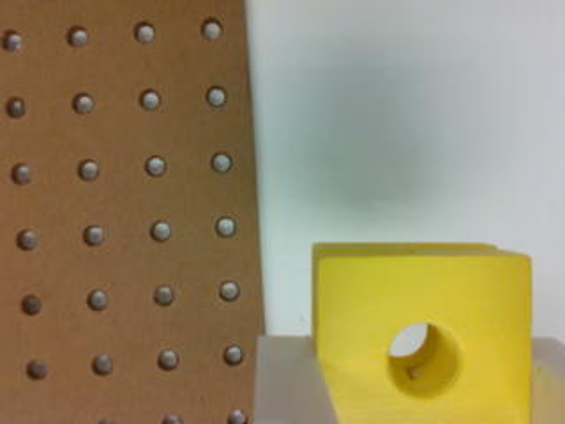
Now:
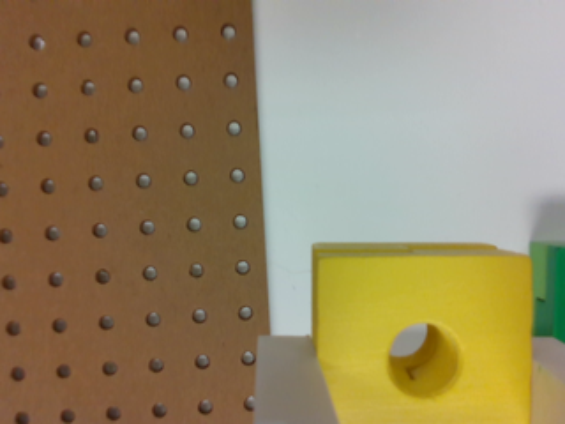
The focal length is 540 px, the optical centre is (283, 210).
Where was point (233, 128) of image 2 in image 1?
[216, 96]
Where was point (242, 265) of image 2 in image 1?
[229, 289]
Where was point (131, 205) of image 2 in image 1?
[71, 205]
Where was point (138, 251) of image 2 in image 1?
[82, 270]
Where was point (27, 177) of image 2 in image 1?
out of view
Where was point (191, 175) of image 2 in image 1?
[156, 163]
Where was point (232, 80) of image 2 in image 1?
[213, 28]
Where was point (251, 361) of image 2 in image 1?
[241, 423]
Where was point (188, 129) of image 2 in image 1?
[151, 98]
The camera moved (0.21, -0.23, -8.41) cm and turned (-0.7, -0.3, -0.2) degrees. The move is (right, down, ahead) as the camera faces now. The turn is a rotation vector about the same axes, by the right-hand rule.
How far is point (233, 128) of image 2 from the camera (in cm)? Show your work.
In image 1: (216, 96)
Lens distortion: small
Corrected for the turn = (216, 96) rotated by (0.7, 0.3, 0.2) degrees = (219, 89)
Shift in y = 89 - 128 = -39 px
Pixels from centre = 89 - 210 = -121 px
Depth = (focal length * move down - pixels from centre * move ahead) / shift = (540 * (-0.23) - (-121) * (-8.41)) / (-39) = (-124.2 - 1017.61) / (-39) = -1141.81 / (-39) = 29.3 cm
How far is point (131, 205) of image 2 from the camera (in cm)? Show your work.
In image 1: (71, 205)
Lens distortion: small
Corrected for the turn = (71, 205) rotated by (0.7, 0.3, 0.2) degrees = (74, 198)
Shift in x = 74 - 131 = -57 px
Pixels from centre = 74 - 283 = -209 px
Depth = (focal length * move right - pixels from centre * move ahead) / shift = (540 * 0.21 - (-209) * (-8.41)) / (-57) = (113.4 - 1757.69) / (-57) = -1644.29 / (-57) = 28.8 cm
